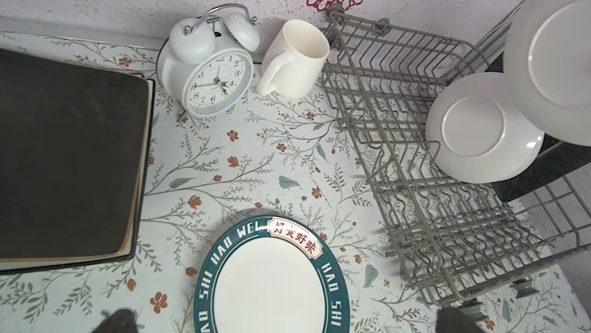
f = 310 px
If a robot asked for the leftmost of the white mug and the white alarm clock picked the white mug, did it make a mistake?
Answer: Yes.
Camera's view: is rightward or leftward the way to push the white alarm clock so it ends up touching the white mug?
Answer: Rightward.
